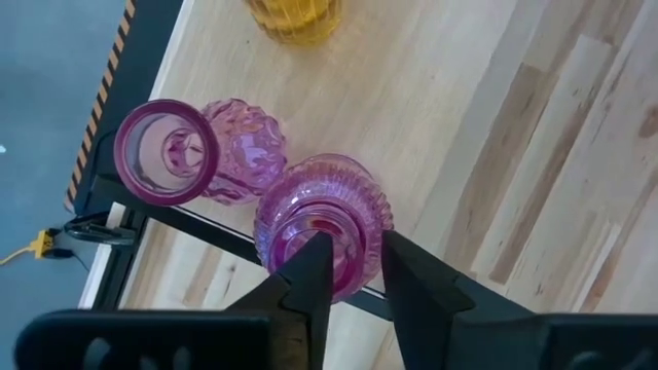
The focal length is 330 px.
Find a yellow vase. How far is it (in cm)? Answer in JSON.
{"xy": [298, 21], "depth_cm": 17.8}
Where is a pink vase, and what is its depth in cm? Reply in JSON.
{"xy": [197, 164], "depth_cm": 12.2}
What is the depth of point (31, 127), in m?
1.245
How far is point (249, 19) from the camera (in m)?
0.219
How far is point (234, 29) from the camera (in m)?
0.220
